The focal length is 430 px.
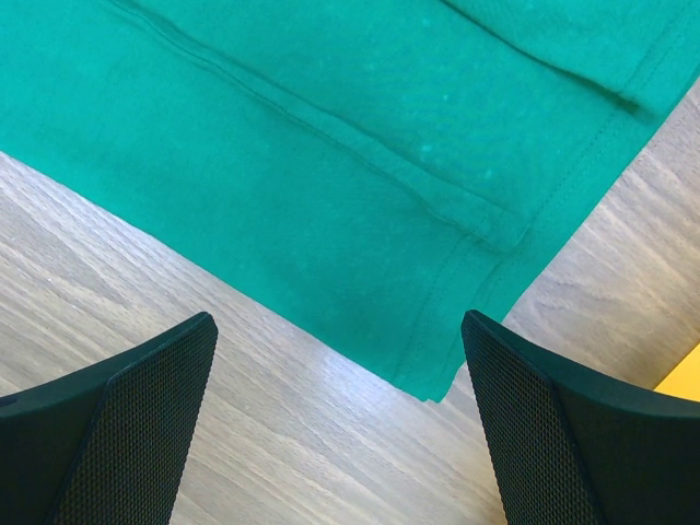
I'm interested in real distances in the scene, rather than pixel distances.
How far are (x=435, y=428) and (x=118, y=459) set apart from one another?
18.3cm

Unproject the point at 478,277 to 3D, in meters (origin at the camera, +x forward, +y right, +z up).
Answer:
(0.211, 0.062, -0.006)

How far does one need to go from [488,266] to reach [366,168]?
75 mm

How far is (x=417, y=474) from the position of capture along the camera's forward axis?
0.246 m

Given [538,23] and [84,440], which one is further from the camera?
[538,23]

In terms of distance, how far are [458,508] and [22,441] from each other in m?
0.246

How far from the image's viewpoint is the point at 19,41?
19.7 cm

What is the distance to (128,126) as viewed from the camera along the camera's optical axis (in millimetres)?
203

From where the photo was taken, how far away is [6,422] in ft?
0.203

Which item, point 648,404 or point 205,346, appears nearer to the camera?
point 648,404

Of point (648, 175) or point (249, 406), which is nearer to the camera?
point (648, 175)

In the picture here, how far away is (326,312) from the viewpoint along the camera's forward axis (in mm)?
216

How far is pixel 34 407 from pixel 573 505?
0.095 meters

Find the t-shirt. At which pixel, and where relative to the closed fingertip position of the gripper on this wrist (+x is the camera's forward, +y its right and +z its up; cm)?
[361, 164], offset (5.4, 1.0, 6.7)

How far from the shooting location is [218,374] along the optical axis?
0.776 ft

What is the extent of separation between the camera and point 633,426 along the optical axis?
59 millimetres

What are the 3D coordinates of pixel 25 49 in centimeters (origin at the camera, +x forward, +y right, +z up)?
(19.8, -15.1, 10.0)

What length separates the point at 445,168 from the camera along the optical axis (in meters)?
0.202
